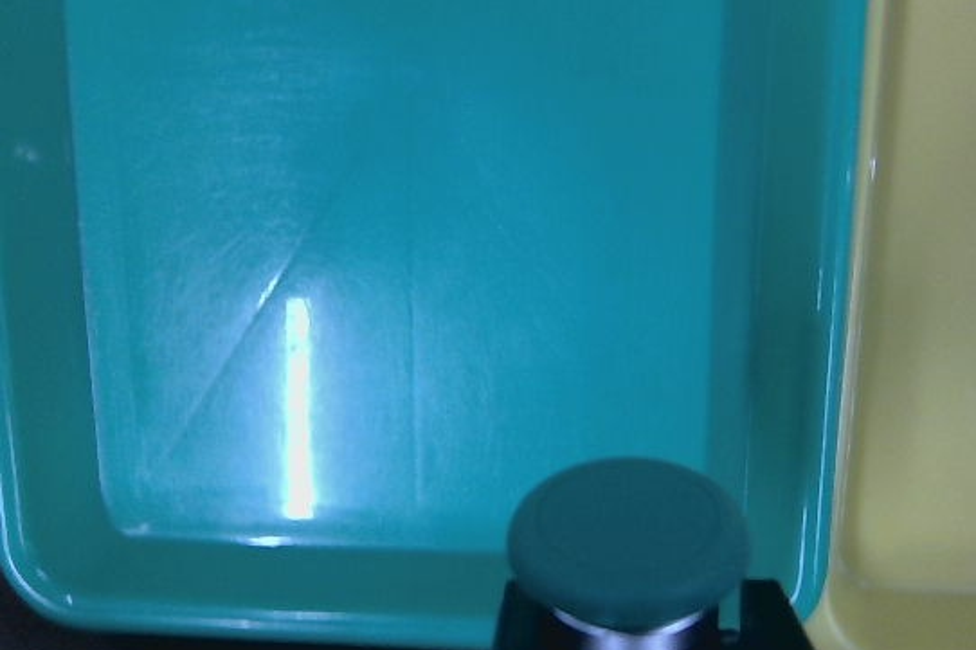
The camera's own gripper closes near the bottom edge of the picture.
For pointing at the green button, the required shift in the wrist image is up.
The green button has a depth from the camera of 13.2 centimeters.
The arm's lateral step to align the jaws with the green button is 0.4 centimeters to the left.
